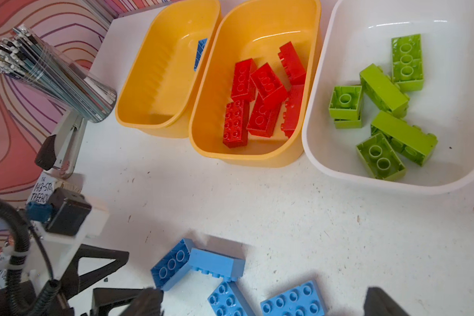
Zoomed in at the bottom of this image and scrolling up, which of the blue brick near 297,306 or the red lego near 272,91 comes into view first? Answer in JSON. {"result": "the blue brick"}
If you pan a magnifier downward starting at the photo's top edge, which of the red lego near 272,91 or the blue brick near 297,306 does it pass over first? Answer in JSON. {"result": "the red lego"}
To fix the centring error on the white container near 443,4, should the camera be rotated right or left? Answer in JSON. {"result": "right"}
